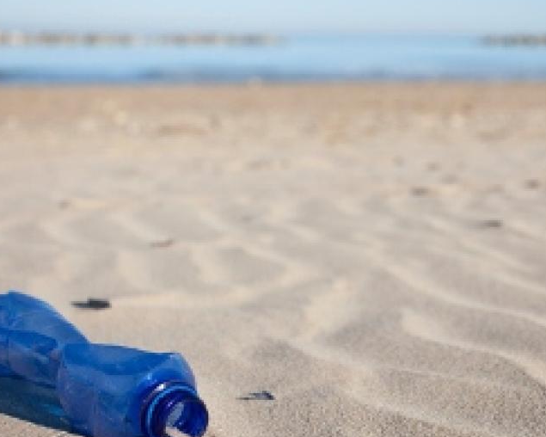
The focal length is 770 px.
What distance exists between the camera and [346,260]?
98.4 inches

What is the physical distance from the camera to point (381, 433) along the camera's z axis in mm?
1394

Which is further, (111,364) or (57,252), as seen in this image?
(57,252)

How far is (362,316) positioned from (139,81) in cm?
1213

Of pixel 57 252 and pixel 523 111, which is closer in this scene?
pixel 57 252

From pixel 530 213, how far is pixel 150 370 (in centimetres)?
218

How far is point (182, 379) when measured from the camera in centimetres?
133

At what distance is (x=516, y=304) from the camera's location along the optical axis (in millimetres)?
2065

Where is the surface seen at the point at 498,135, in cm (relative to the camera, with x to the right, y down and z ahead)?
(166, -61, 560)

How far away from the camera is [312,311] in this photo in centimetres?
204

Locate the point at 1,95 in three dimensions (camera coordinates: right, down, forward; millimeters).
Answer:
(-3407, -1544, 9945)

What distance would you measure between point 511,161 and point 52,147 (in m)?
2.98

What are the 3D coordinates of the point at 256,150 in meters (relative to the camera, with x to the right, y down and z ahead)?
(-0.10, -0.44, 5.03)

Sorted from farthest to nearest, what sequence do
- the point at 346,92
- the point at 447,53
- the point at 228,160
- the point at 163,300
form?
the point at 447,53
the point at 346,92
the point at 228,160
the point at 163,300

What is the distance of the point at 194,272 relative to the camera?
94.8 inches

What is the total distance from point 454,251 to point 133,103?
678 centimetres

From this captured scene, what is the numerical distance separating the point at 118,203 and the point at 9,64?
50.9 ft

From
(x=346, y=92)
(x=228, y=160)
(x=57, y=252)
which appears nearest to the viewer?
(x=57, y=252)

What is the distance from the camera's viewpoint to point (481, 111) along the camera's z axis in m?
7.67

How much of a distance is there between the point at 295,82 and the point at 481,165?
9978mm

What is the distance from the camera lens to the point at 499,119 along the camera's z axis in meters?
6.82

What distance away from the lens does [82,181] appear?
3878mm

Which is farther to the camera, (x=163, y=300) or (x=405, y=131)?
(x=405, y=131)
